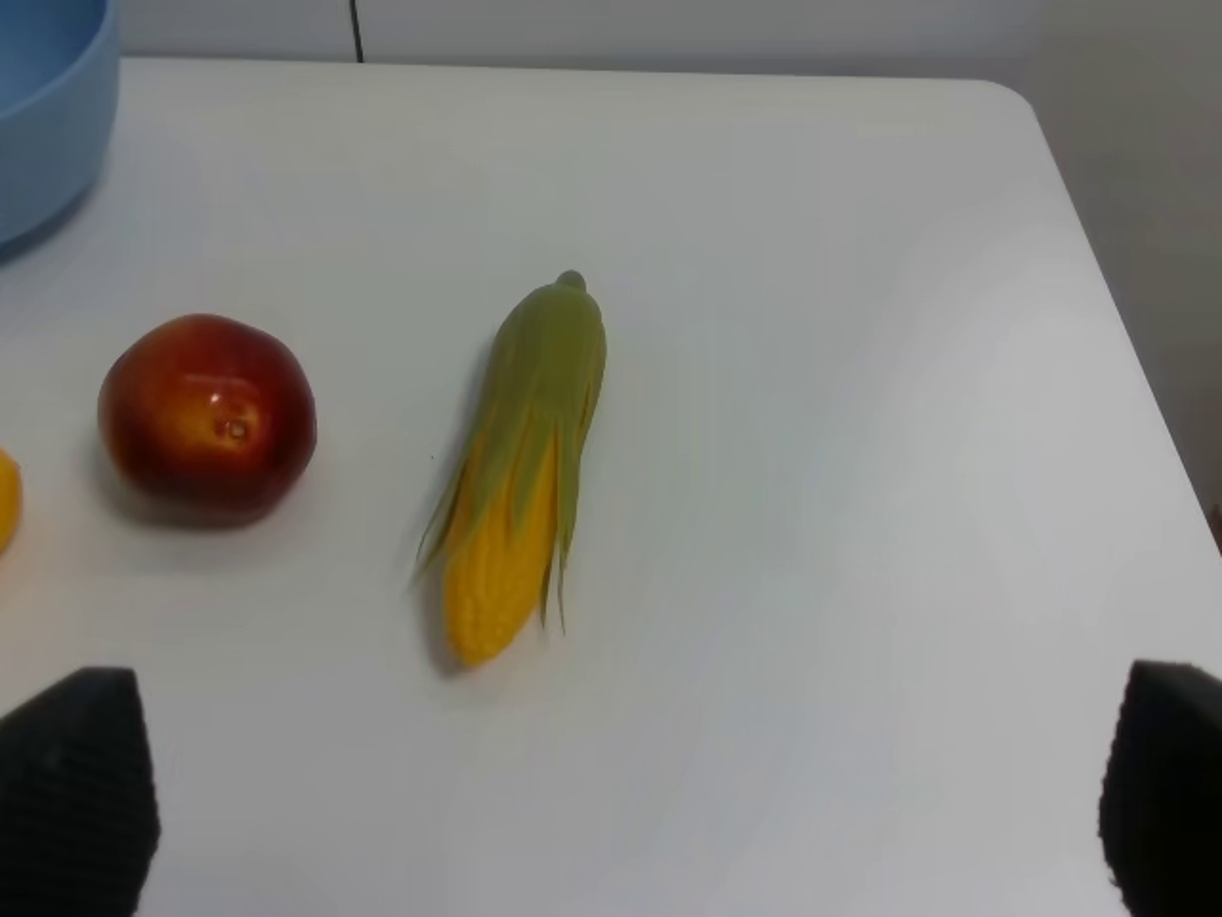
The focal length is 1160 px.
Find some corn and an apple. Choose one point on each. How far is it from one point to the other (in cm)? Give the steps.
Corn: at (520, 469), depth ≈ 44.2 cm
Apple: at (207, 421), depth ≈ 41.7 cm
Difference across the image ≈ 11.1 cm
Depth difference = 44.2 - 41.7 = 2.5 cm
Distance = √(difference across the image² + depth difference²) = √(11.1² + 2.5²) = 11.4 cm
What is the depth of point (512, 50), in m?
0.682
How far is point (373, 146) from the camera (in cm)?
63.1
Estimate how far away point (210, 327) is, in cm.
43.8
